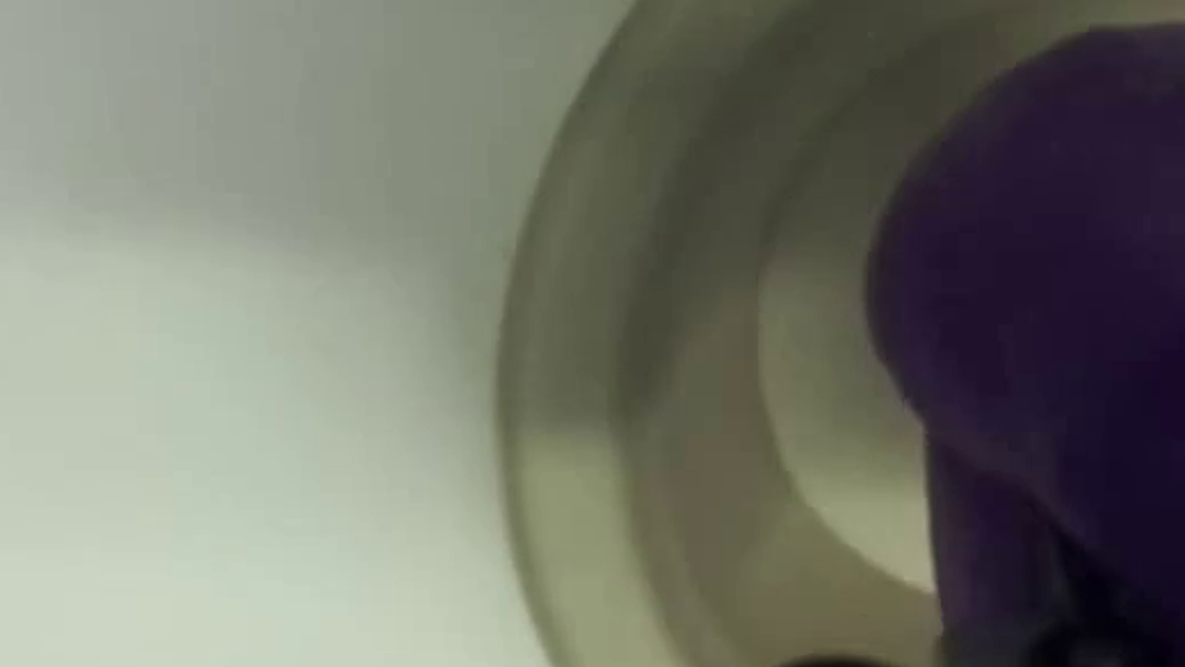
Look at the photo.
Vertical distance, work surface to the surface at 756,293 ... 0.00 metres.
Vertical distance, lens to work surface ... 0.21 metres.
